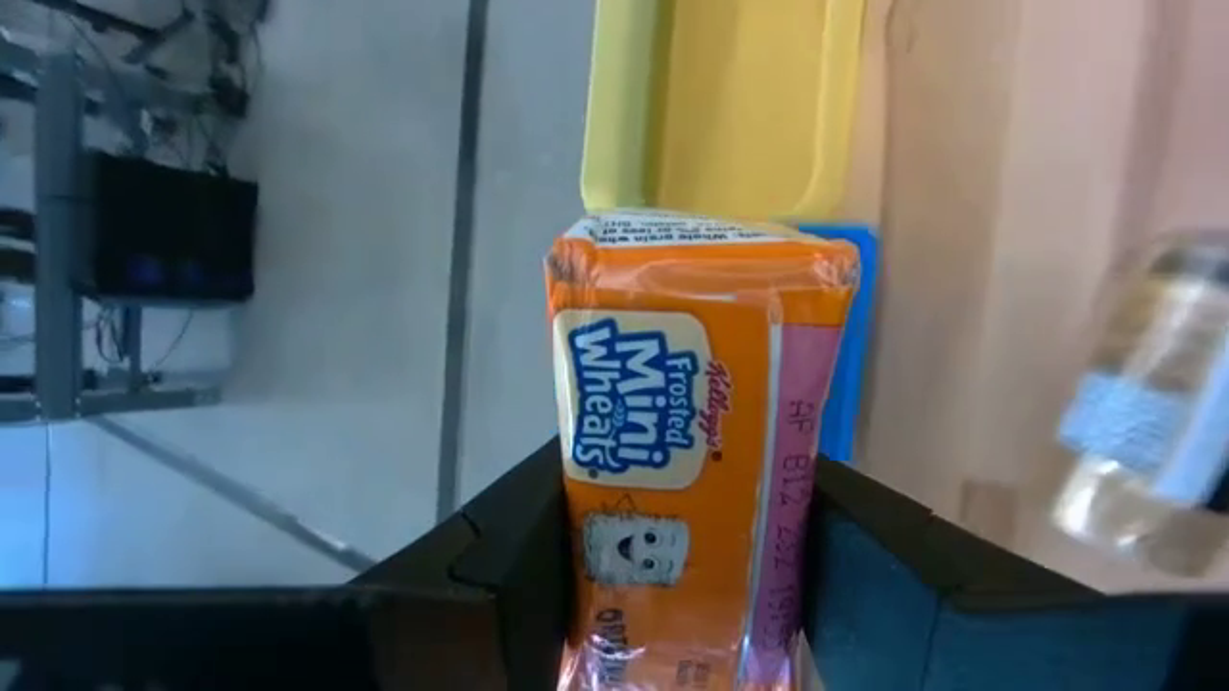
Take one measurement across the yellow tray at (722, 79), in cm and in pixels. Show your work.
True size: about 13.7 cm
Opposite edges: (590, 98), (852, 111)
Size in the image = sqrt((852 - 590)^2 + (111 - 98)^2) = 262 px
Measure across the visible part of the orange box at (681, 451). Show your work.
True size: about 3.3 cm
Opposite edges: (563, 451), (815, 451)
Size in the image = 815 - 563 = 252 px
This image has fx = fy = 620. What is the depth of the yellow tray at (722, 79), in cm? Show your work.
Distance from the camera = focal length * true size / size in the image = 620 * 13.7 / 262 = 32.4 cm
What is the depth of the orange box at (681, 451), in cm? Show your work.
Distance from the camera = focal length * true size / size in the image = 620 * 3.3 / 252 = 8.1 cm
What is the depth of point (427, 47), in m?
1.721
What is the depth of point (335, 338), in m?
2.004
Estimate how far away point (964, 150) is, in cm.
28.7
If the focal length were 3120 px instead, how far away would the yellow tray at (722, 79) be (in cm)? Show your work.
Distance from the camera = focal length * true size / size in the image = 3120 * 13.7 / 262 = 163.1 cm
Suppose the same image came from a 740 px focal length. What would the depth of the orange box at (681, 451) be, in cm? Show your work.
Distance from the camera = focal length * true size / size in the image = 740 * 3.3 / 252 = 9.7 cm
